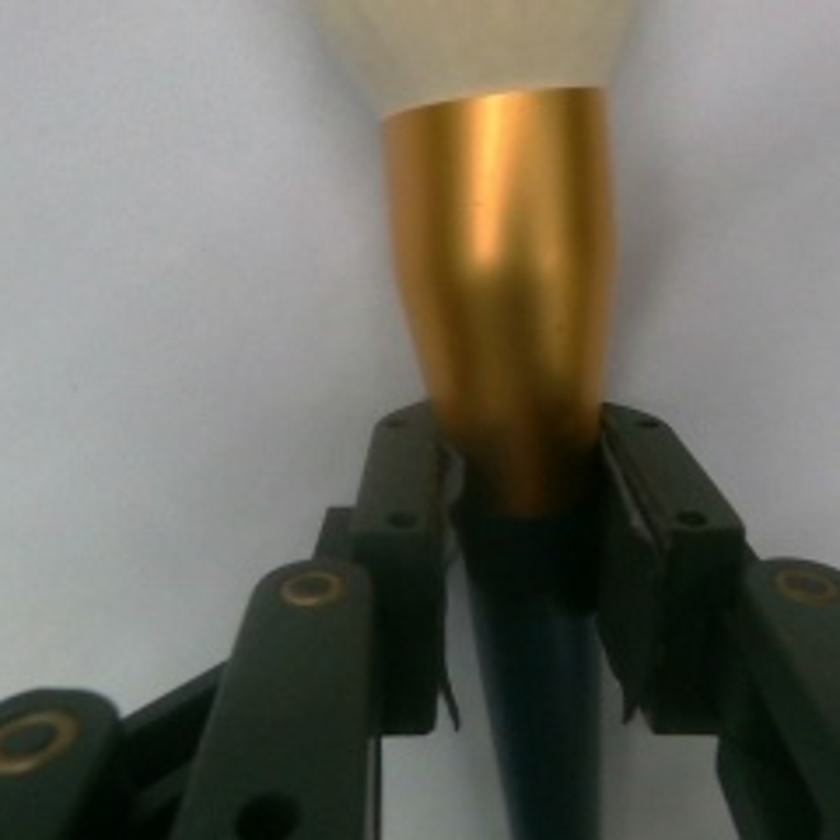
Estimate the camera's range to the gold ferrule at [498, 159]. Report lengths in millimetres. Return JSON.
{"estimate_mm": 65}
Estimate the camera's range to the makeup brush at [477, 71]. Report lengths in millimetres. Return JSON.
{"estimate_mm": 63}
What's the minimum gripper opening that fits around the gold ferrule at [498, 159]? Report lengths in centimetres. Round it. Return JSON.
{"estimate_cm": 2}
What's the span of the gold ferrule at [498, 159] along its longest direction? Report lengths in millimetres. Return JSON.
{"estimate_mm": 39}
